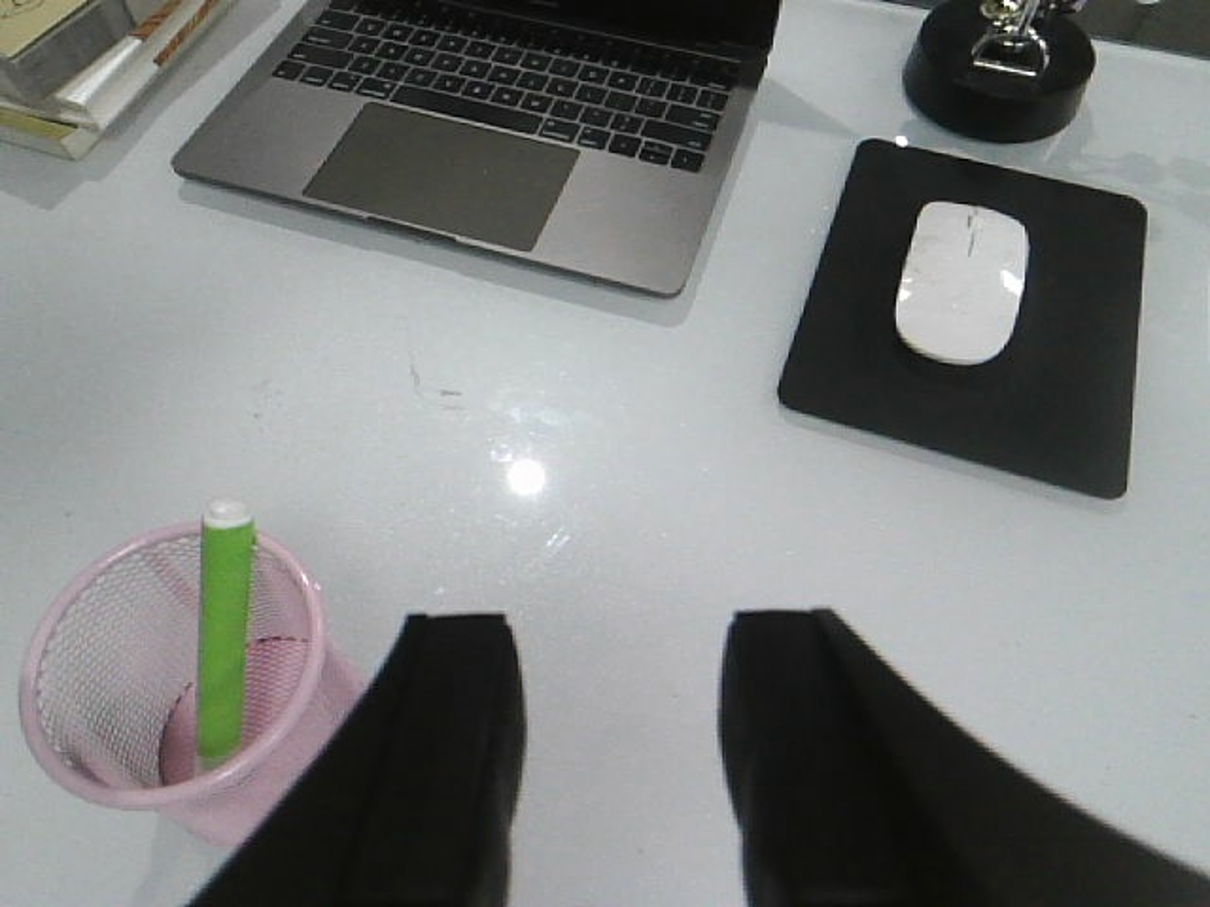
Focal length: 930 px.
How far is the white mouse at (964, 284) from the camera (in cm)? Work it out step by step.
Actual size ≈ 5.7 cm
Endpoints: (902, 270), (1020, 298)
Apparent size = √((1020 − 902)² + (298 − 270)²) = 121 px
Distance = focal length × actual size ÷ apparent size = 930 × 5.7 ÷ 121 = 43.8 cm
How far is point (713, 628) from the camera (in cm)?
39.4
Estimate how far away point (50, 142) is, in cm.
54.0
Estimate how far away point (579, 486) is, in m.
0.431
